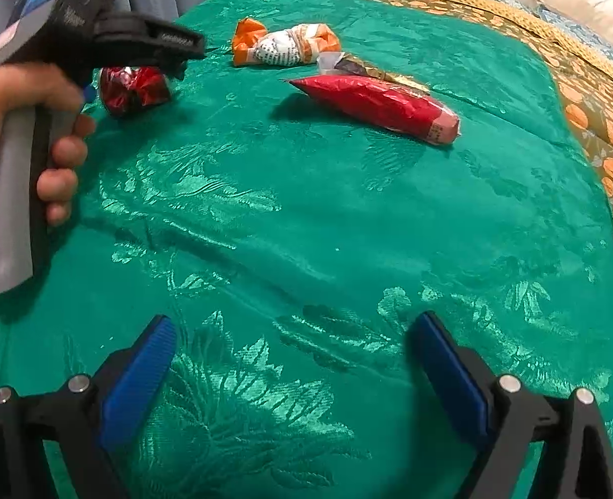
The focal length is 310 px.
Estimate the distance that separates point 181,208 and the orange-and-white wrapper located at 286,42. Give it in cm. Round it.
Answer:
20 centimetres
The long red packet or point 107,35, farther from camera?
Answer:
the long red packet
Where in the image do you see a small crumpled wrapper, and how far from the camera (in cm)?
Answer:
356,66, 19 centimetres
